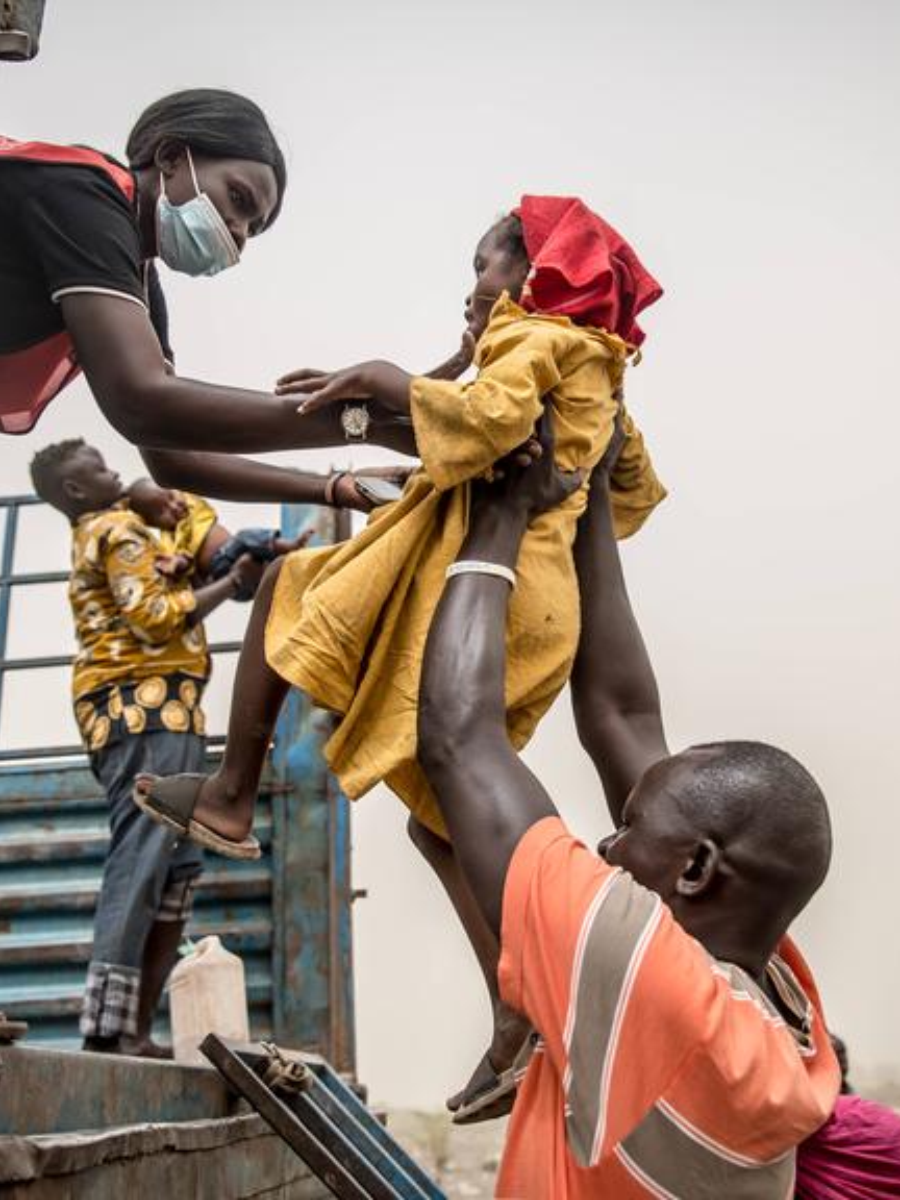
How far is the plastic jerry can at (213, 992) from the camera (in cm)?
373.6
